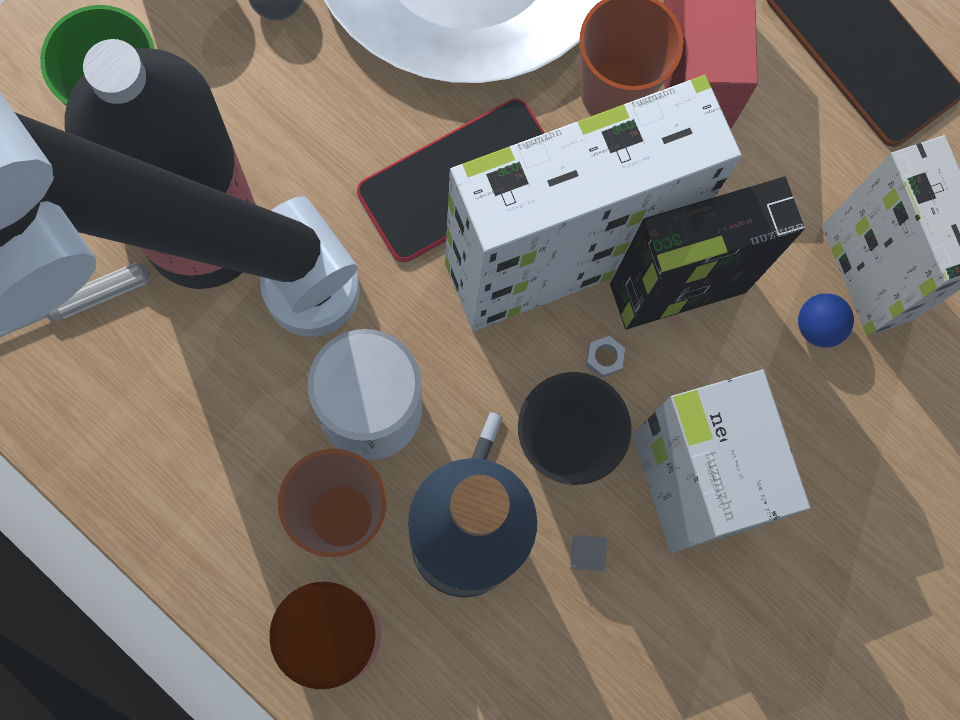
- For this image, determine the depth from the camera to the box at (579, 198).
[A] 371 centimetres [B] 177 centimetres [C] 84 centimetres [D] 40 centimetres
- [C]
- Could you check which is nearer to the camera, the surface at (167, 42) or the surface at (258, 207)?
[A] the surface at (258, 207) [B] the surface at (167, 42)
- [A]
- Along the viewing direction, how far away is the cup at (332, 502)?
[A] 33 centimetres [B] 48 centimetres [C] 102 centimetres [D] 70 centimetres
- [C]
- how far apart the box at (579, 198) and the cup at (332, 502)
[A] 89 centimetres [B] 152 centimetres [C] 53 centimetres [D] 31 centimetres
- [D]
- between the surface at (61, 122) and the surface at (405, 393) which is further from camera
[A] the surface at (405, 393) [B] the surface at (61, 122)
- [B]
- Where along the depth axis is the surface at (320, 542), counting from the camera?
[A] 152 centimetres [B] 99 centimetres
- [B]
